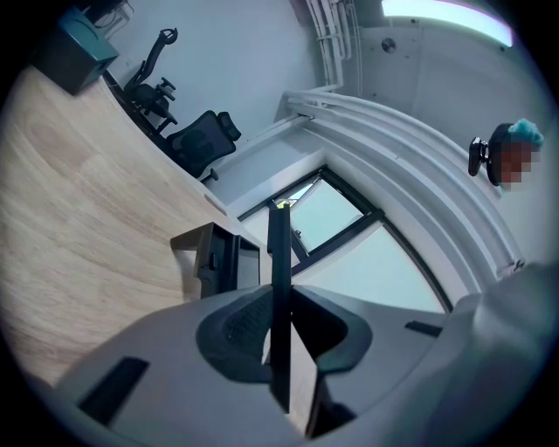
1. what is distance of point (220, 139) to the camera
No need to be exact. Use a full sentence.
Point (220, 139) lies at roughly 1.15 m from the camera.
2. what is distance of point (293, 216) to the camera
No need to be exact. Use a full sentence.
Point (293, 216) lies at roughly 1.72 m from the camera.
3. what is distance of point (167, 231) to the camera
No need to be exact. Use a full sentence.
Point (167, 231) lies at roughly 0.17 m from the camera.
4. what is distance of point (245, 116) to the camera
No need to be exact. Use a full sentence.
Point (245, 116) lies at roughly 1.61 m from the camera.
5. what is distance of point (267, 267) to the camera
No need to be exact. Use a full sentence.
Point (267, 267) lies at roughly 0.55 m from the camera.
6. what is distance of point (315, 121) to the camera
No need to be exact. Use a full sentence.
Point (315, 121) lies at roughly 1.52 m from the camera.
